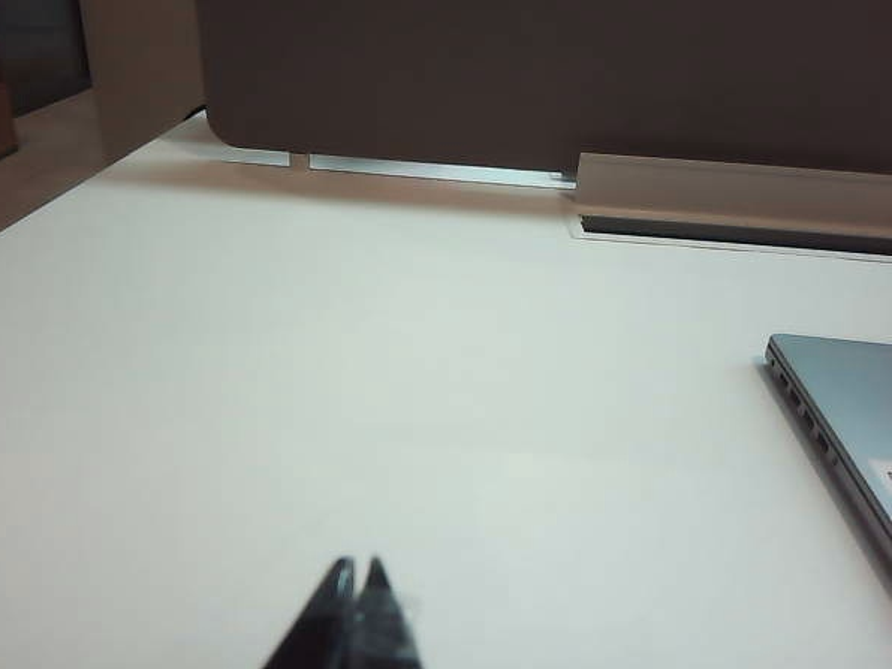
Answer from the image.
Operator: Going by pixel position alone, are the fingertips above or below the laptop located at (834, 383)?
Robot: In the 2D image, the fingertips are below the laptop located at (834, 383).
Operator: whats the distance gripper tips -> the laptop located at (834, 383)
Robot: 15.9 inches in a straight line.
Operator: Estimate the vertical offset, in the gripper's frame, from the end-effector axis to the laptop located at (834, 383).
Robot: Shift 6.2 inches down.
